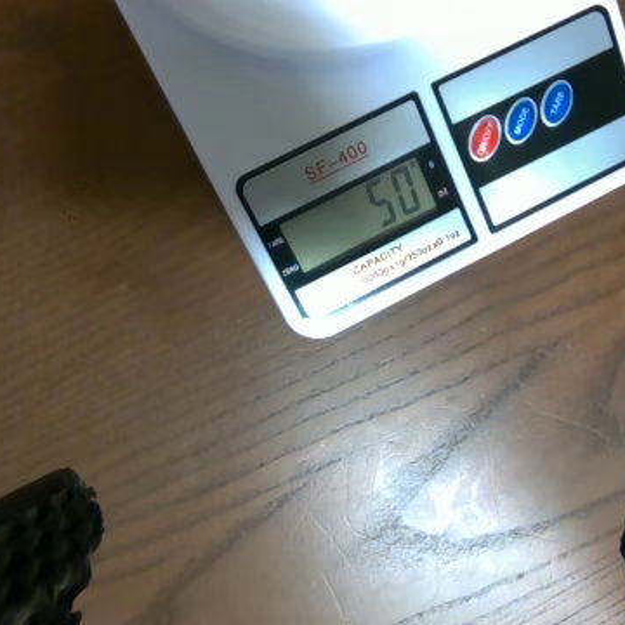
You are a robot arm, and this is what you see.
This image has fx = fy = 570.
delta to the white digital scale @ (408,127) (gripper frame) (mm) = right by 13, up by 45, forward by 125
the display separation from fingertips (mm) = 120
